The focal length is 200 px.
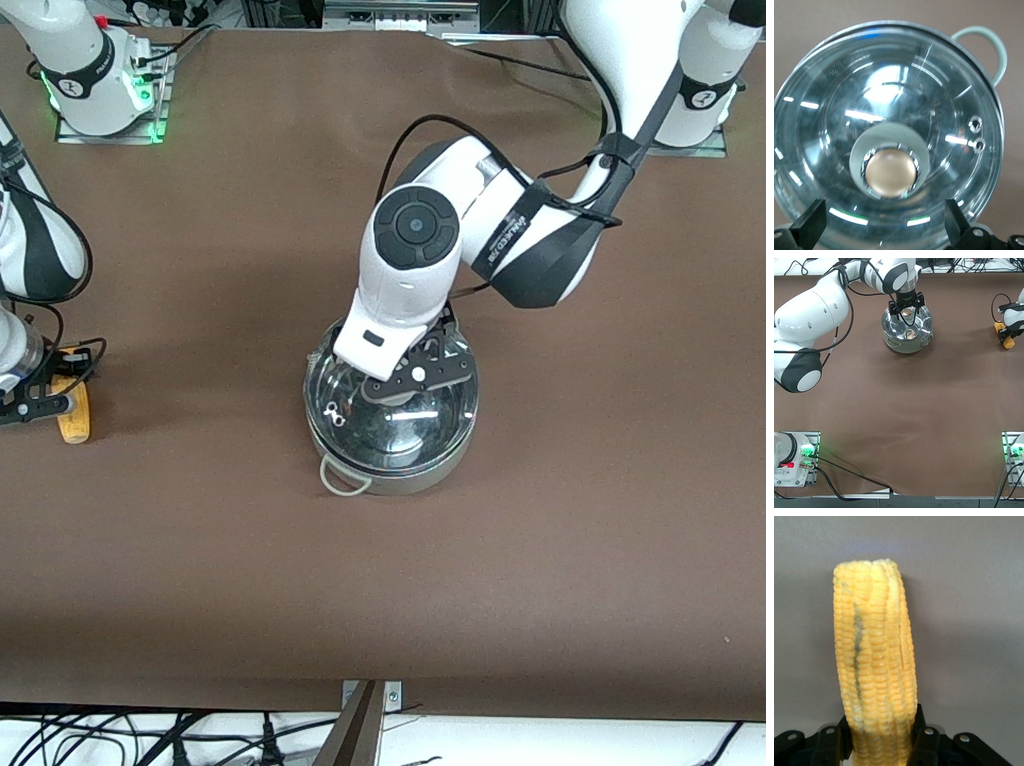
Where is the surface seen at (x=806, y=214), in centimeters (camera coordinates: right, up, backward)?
(-5.8, -5.6, -12.4)

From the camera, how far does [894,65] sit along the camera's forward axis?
0.234 meters

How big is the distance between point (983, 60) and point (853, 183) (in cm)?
27.8

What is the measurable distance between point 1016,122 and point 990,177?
194 millimetres

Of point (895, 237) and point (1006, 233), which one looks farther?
point (1006, 233)

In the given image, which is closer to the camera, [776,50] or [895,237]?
[895,237]

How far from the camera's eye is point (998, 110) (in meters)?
0.202

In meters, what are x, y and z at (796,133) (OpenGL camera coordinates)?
(-0.113, -0.010, -0.222)

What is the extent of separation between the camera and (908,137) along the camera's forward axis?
16.9cm

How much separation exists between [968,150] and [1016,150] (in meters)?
0.197

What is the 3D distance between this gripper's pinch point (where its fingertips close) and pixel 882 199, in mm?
10

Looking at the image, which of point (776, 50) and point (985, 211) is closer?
point (776, 50)

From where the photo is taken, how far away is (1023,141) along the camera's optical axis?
1.208 feet

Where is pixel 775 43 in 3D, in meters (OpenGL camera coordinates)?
(-0.190, 0.126, -0.309)

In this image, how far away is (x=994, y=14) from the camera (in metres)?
0.320

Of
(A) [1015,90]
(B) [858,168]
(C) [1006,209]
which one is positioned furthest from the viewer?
(C) [1006,209]

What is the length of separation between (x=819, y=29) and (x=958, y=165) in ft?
0.924

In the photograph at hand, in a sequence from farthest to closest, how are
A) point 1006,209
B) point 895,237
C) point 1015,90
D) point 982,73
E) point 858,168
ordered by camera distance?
point 1006,209
point 1015,90
point 895,237
point 982,73
point 858,168

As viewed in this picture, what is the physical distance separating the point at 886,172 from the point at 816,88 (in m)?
0.127

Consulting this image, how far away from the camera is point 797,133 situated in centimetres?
22.3

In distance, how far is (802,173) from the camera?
0.228m

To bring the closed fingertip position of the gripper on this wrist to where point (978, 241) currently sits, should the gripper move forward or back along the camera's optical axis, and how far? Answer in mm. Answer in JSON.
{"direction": "back", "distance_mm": 66}

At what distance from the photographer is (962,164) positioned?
236 millimetres

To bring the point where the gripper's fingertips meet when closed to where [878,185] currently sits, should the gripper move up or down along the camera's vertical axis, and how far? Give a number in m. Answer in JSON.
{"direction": "up", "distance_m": 0.018}

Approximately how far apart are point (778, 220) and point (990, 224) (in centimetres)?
41.1

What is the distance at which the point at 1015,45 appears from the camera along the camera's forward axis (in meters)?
0.332

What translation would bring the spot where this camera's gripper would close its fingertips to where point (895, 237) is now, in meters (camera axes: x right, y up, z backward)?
(0.007, -0.064, -0.064)
